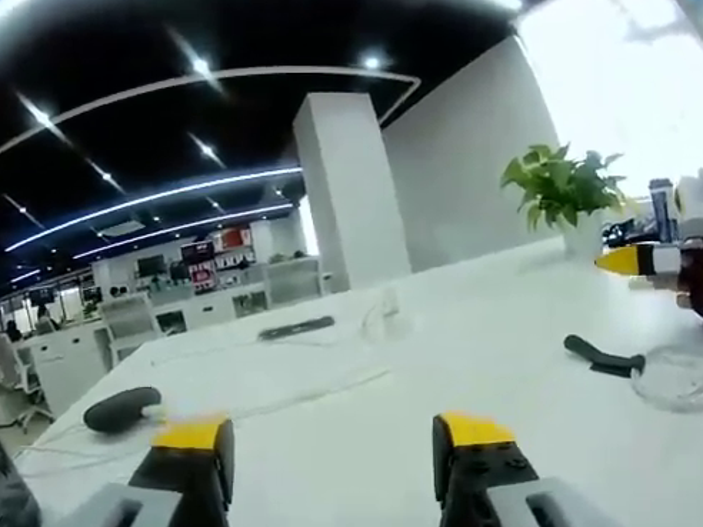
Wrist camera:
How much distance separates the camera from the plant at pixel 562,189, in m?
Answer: Approx. 0.640 m.
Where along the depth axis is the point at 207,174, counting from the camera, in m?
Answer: Approx. 4.181 m.
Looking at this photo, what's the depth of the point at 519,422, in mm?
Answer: Approx. 158 mm.
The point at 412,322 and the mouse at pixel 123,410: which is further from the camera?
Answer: The point at 412,322.
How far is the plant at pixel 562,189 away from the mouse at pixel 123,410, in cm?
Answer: Approx. 96.2 cm.
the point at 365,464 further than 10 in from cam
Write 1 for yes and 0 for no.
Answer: 0
